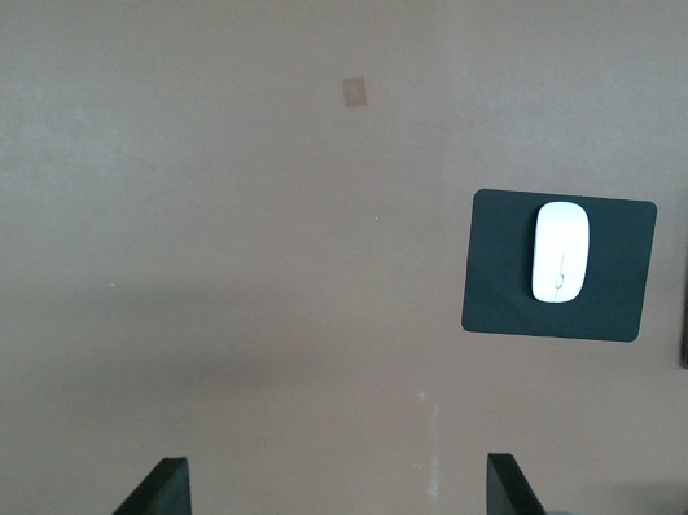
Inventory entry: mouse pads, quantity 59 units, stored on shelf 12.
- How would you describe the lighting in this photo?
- Dim and fairly soft
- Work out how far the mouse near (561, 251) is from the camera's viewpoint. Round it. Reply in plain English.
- It's roughly 0.53 metres from the lens.
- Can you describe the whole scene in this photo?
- The photo looks down on a mostly bare, greyish-beige surface with a few faint marks. A computer mouse sits on a dark pad toward the right side. Two dark gripper fingers poke in at the bottom edge.
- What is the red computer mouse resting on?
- The computer mouse is white, not red, and it rests on a dark mouse pad.
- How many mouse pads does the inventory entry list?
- The inventory entry lists 59 units of mouse pads.
